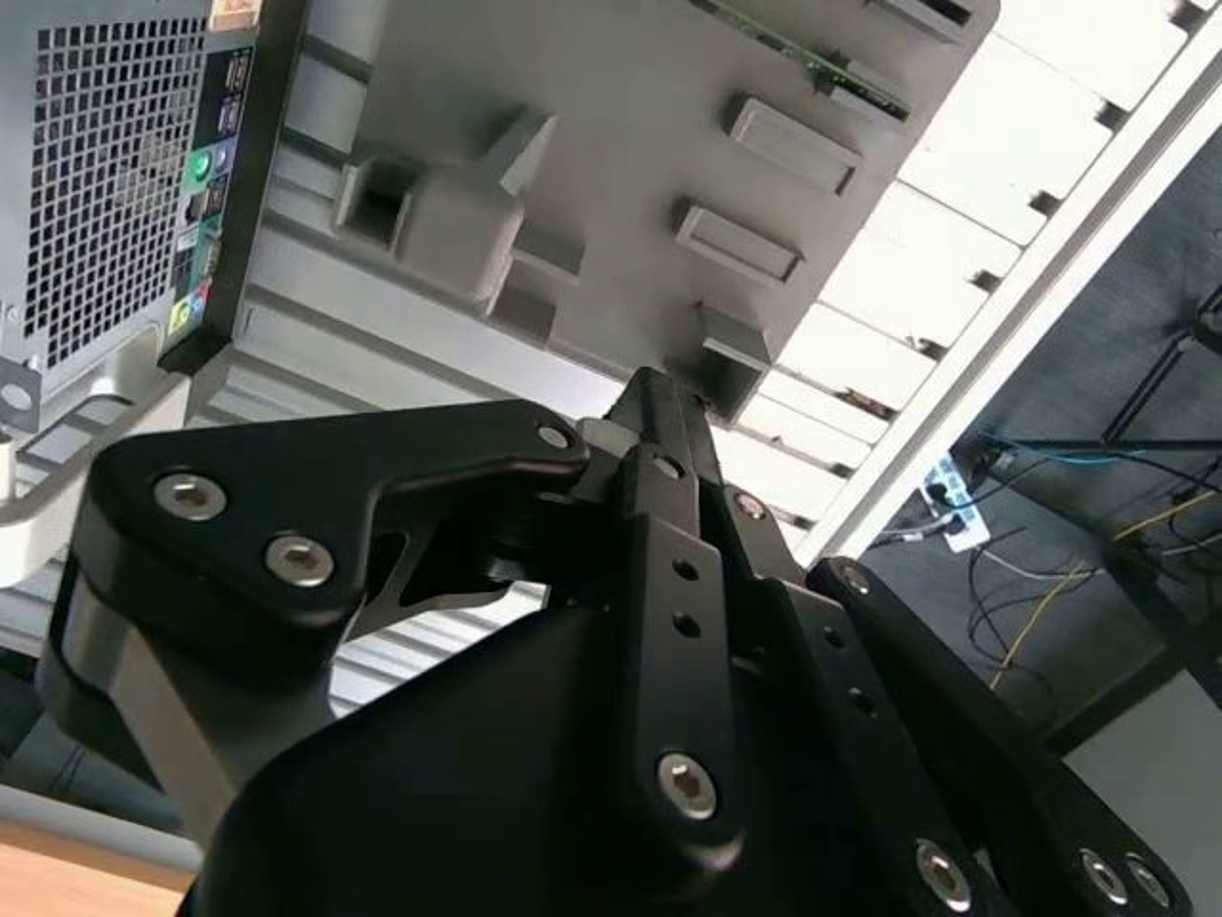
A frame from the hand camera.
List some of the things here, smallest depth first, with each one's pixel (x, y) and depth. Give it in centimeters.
1. gray plastic panel: [98, 100], 21.9 cm
2. green circuit board: [823, 71], 28.9 cm
3. gray plastic panel: [694, 155], 32.1 cm
4. gray plastic panel: [732, 245], 33.3 cm
5. white power strip: [974, 532], 140.2 cm

